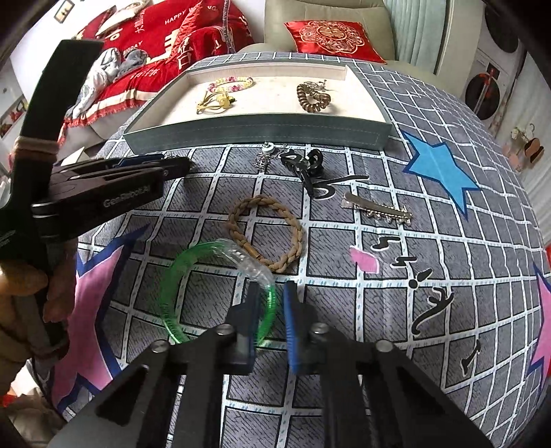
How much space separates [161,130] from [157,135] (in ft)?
0.03

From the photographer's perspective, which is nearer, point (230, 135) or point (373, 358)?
point (373, 358)

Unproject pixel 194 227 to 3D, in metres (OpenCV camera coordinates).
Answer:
(-0.057, -0.006, 0.155)

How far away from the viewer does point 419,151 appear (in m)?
0.19

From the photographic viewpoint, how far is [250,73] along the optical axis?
0.28 metres

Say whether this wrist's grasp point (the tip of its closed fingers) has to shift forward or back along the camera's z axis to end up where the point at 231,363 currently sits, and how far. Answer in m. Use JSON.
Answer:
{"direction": "back", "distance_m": 0.063}

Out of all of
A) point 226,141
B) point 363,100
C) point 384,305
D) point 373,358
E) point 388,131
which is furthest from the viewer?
point 363,100

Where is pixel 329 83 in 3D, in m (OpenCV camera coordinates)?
(0.096, -0.245, 0.269)

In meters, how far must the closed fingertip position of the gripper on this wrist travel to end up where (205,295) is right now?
0.04

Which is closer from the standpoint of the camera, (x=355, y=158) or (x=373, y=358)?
(x=373, y=358)

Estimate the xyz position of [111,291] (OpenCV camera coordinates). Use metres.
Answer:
(-0.129, 0.045, 0.133)

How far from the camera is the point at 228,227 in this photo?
15.0 centimetres

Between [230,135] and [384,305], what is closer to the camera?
[384,305]

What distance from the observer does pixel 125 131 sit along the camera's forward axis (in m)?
0.18

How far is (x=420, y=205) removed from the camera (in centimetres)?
15.4

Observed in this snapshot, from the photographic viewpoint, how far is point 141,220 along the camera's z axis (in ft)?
0.53

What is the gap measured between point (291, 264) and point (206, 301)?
0.06 meters

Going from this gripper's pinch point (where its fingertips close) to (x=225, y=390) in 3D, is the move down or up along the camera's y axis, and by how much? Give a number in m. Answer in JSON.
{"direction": "down", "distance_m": 0.057}

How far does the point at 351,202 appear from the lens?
149 mm

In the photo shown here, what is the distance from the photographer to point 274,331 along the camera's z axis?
11.7 cm

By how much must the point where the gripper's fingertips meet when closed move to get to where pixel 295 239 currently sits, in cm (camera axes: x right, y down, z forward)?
(1.6, -3.4, 1.1)

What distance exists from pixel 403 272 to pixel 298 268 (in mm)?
76

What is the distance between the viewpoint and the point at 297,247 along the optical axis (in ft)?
0.45

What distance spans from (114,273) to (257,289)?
12.5 cm

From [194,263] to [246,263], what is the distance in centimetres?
3.9

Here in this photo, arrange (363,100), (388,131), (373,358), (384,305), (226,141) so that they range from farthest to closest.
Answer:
(363,100) → (226,141) → (388,131) → (384,305) → (373,358)

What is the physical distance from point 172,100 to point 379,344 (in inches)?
14.97
